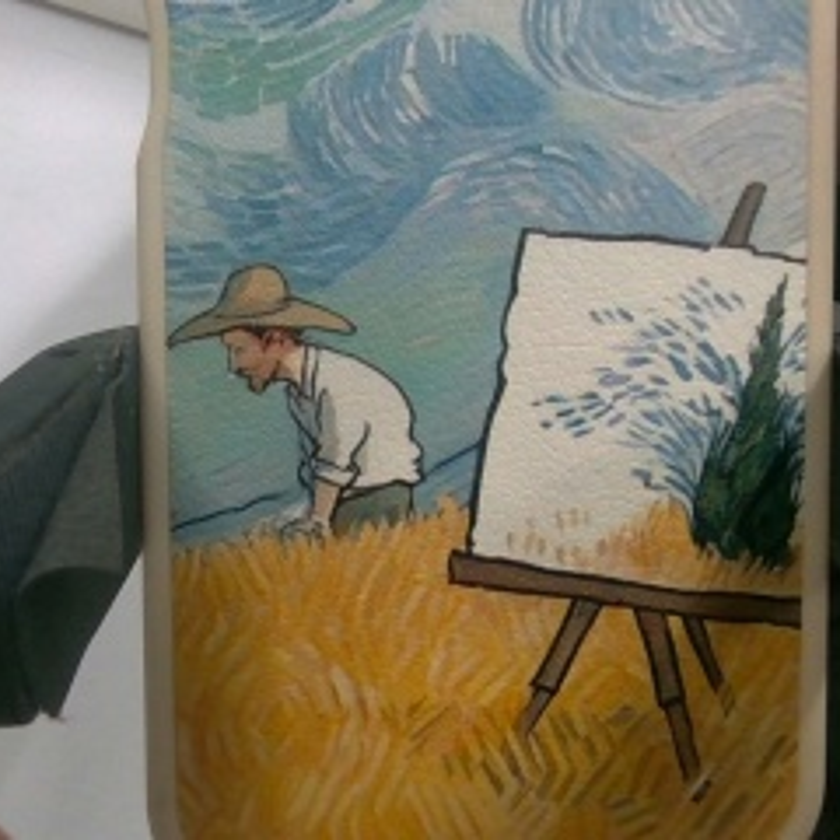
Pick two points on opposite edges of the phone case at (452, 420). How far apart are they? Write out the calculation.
Physical size ≈ 7.4 cm
Edges: (145, 420), (824, 420)
Apparent size = 824 − 145 = 679 px
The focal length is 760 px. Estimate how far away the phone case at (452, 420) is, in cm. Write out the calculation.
Depth = focal length × physical size / apparent size = 760 × 7.4 / 679 = 8.3 cm
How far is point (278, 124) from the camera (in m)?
0.083
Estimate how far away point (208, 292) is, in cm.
8.1
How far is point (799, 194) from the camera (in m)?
0.084
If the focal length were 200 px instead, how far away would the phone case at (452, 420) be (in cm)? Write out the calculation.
Depth = focal length × physical size / apparent size = 200 × 7.4 / 679 = 2.2 cm
